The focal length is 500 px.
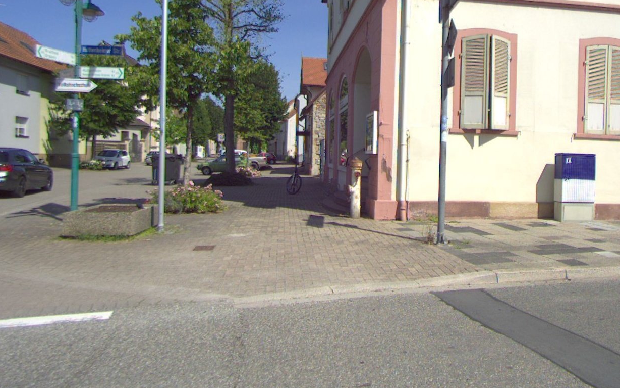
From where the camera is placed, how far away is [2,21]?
4126 centimetres

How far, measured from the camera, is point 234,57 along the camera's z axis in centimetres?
1152

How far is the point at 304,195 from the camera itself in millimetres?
14634

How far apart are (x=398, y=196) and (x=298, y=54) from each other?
32.0 metres

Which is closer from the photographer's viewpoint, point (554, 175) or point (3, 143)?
point (554, 175)

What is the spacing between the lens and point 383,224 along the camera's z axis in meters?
8.87

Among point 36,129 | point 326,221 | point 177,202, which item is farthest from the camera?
point 36,129

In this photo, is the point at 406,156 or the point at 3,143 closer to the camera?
the point at 406,156

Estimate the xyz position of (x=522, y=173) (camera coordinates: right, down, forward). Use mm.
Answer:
(4566, -403, 10210)

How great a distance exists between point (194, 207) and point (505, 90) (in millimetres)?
7310

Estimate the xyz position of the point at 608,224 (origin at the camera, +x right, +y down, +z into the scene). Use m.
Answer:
(5.71, 0.58, 9.00)

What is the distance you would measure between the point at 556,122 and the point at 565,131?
30 centimetres

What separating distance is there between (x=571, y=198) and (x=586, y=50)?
314 cm

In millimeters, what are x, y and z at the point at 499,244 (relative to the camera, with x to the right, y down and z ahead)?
(2789, 722, 7108)

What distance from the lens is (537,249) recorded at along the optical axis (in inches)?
268

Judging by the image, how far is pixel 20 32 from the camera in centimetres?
4283

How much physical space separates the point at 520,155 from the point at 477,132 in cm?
107

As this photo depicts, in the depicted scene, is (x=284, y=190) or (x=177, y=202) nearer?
(x=177, y=202)

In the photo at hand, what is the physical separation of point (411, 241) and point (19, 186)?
15.3 metres

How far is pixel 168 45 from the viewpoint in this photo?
11045 mm

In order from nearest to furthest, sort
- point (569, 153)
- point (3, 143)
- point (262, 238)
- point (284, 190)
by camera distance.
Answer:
point (262, 238)
point (569, 153)
point (284, 190)
point (3, 143)

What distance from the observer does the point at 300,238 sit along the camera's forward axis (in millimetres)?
7601

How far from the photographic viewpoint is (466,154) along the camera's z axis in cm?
1011
